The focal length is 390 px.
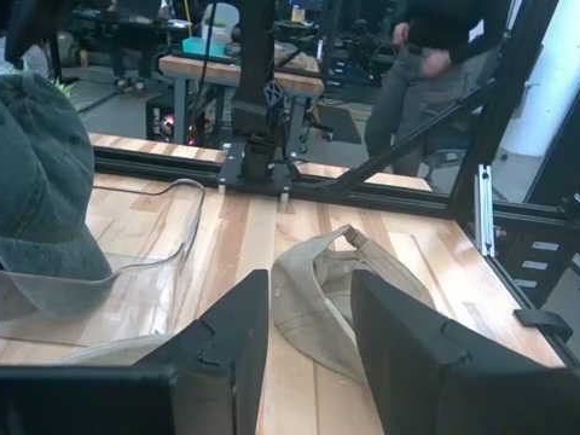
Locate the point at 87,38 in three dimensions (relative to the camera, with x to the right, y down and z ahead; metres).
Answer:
(-2.123, -1.882, 4.018)

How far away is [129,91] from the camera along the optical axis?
416.1 centimetres

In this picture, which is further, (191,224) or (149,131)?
(149,131)

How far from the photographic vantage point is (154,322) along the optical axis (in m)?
0.391

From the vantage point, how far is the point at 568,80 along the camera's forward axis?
292.9 centimetres

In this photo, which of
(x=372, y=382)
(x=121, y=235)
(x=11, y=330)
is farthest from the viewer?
(x=121, y=235)

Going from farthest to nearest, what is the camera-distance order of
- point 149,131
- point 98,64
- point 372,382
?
point 98,64 → point 149,131 → point 372,382

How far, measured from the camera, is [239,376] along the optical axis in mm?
63

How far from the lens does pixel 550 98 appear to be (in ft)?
10.229

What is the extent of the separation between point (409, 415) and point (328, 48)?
2245 millimetres

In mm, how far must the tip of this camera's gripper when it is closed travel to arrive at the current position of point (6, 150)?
280

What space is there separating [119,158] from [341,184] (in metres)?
0.408

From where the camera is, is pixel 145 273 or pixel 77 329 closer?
pixel 77 329

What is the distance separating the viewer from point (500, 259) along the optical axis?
741 mm

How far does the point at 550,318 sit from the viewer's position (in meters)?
0.481

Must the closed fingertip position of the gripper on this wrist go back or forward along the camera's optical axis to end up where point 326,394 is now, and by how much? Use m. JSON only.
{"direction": "forward", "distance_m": 0.238}

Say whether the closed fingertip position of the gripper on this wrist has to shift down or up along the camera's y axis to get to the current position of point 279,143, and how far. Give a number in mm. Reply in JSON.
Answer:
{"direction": "up", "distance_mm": 140}

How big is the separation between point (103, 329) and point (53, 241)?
0.097 m

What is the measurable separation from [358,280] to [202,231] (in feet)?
1.566

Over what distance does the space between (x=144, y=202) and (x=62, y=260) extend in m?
0.256

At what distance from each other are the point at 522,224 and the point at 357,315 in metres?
0.734

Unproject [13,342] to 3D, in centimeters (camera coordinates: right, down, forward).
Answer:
(-25.0, 11.3, 34.1)

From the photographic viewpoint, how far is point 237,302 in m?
0.082

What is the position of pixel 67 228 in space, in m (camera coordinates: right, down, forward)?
(-0.207, 0.011, 0.354)

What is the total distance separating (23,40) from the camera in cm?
27.8

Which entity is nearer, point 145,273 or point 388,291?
point 388,291

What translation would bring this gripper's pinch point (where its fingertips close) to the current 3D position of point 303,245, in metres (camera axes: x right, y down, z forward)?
(0.008, 0.010, 0.307)
